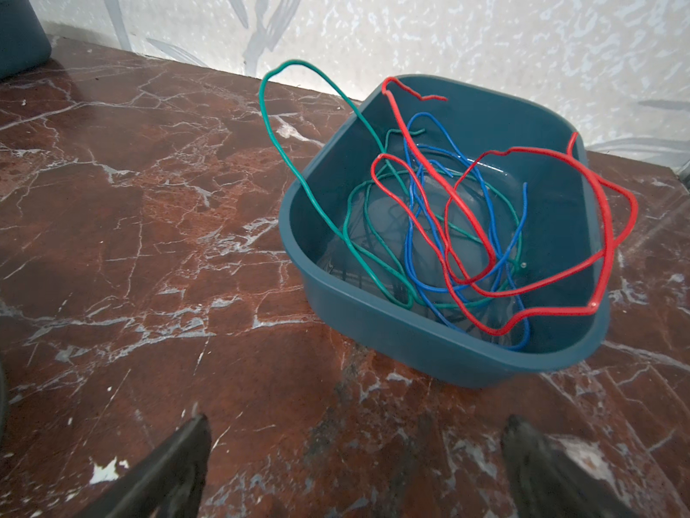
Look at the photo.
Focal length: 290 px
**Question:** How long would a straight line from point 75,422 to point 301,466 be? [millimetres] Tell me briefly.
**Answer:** The distance from point 75,422 to point 301,466 is 115 mm.

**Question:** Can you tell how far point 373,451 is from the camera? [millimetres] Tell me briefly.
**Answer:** Along the camera's viewing axis, point 373,451 is 148 mm out.

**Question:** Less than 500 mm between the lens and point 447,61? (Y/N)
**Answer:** Y

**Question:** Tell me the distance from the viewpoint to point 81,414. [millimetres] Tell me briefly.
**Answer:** Point 81,414 lies at roughly 151 mm from the camera.

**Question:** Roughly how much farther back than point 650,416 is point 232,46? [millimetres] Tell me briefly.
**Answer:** From the viewpoint, point 232,46 is farther than point 650,416 by approximately 250 mm.

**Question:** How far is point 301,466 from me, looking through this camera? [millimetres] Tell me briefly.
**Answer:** In this image, the depth of point 301,466 is roughly 142 mm.

